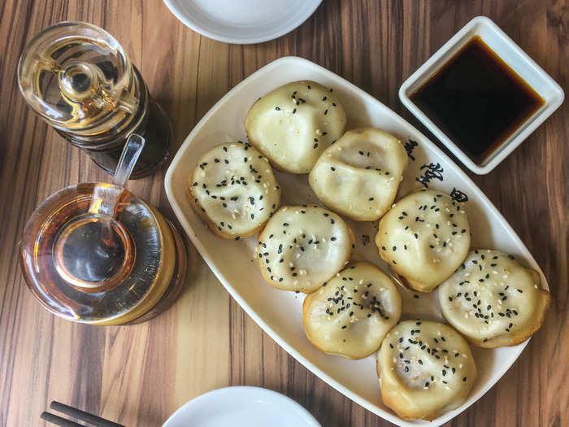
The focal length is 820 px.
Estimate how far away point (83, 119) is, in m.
0.435
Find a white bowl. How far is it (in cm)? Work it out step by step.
Pixel: (513, 62)
Edge pixels: (419, 68), (557, 107)
Apparent size = √((557 - 419)² + (107 - 68)²) = 143 px
True size ≈ 8.6 cm
Depth = focal length · true size / apparent size = 820 · 8.6 / 143 = 49.3 cm
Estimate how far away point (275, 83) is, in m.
0.502
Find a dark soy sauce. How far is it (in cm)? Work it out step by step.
Pixel: (477, 99)
Edge pixels: (430, 78), (523, 122)
Apparent size = √((523 - 430)² + (122 - 78)²) = 103 px
True size ≈ 6.3 cm
Depth = focal length · true size / apparent size = 820 · 6.3 / 103 = 50.2 cm
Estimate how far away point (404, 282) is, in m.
0.499
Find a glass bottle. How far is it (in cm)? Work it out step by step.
Pixel: (93, 95)
Edge pixels: (34, 38), (162, 162)
Apparent size = √((162 - 34)² + (162 - 38)²) = 178 px
True size ≈ 9.7 cm
Depth = focal length · true size / apparent size = 820 · 9.7 / 178 = 44.7 cm
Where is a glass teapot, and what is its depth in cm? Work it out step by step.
Pixel: (103, 252)
Edge pixels: (23, 231), (184, 273)
Apparent size = √((184 - 23)² + (273 - 231)²) = 166 px
True size ≈ 9.2 cm
Depth = focal length · true size / apparent size = 820 · 9.2 / 166 = 45.4 cm
